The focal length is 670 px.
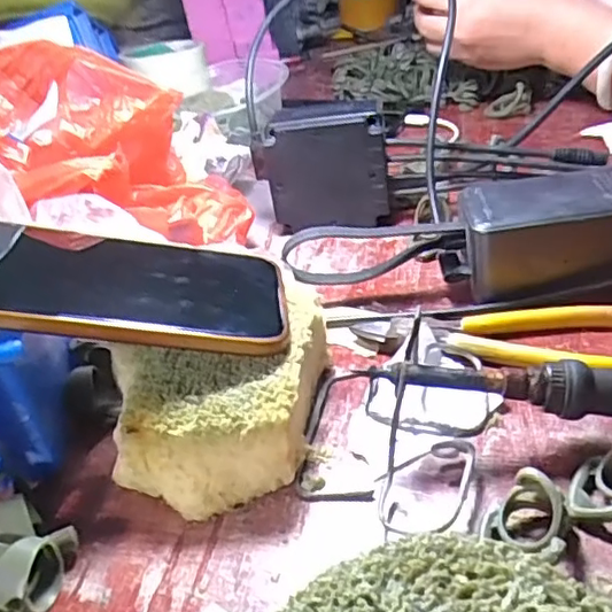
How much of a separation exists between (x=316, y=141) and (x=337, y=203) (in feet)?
0.153

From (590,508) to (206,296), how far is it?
16.9cm

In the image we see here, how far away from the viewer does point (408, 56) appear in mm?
665

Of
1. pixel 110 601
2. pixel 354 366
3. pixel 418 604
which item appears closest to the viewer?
pixel 418 604

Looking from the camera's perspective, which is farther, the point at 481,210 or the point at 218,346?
the point at 481,210

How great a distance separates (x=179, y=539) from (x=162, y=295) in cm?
9.9

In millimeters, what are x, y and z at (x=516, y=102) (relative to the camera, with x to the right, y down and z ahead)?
(181, -175, 578)

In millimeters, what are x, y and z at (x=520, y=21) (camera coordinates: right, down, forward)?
(165, -219, 515)

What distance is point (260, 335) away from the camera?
0.897 feet

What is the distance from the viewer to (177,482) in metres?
0.263

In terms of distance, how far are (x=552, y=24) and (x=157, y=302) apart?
403 millimetres

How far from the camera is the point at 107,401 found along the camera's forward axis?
12.71 inches

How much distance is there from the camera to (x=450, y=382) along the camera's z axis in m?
0.262

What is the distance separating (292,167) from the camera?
1.431 ft

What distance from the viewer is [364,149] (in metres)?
0.422

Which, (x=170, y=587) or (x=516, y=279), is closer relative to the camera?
(x=170, y=587)

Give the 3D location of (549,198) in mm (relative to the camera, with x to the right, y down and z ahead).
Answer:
(122, -54, 338)

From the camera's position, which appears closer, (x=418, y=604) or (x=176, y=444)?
(x=418, y=604)

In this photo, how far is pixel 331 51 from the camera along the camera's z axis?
87.4 cm

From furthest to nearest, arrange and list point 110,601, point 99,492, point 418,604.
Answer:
point 99,492 → point 110,601 → point 418,604

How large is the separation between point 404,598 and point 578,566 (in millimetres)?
83

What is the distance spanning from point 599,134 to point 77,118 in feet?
1.251

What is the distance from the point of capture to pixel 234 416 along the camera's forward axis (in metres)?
0.256
